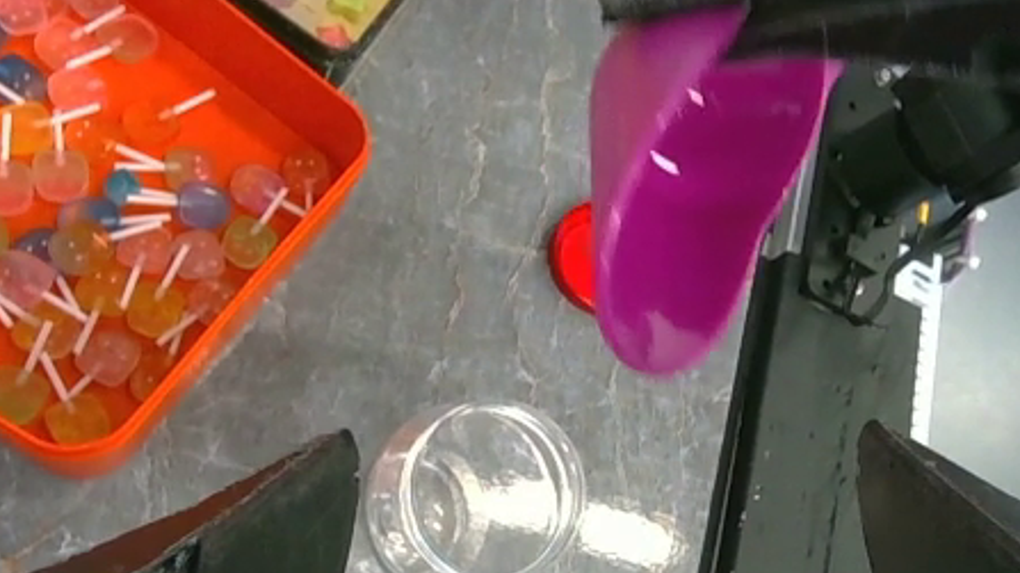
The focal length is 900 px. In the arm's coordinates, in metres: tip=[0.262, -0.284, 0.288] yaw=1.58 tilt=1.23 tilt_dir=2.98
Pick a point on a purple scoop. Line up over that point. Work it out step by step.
Purple scoop: pixel (699, 138)
Going straight down, the gripper lands at: (388, 538)
Error right in the image: about 0.038 m
Error up in the image: about 0.083 m
Image right, in the arm's axes = (cos(yaw), sin(yaw)) = (cos(1.58), sin(1.58)) = (-0.009, 1.000)
Image up, in the arm's axes = (-sin(yaw), cos(yaw)) = (-1.000, -0.009)
Move = error right * image right + error up * image up = 0.038 * (-0.009, 1.000) + 0.083 * (-1.000, -0.009) = (-0.083, 0.037) m
Target = tip + move = (0.262, -0.284) + (-0.083, 0.037) = (0.179, -0.247) m
Distance to move = sqrt((-0.083)^2 + 0.037^2) = 0.091 m
Already lined up (within 0.02 m)? 0.091 >= 0.02, so no
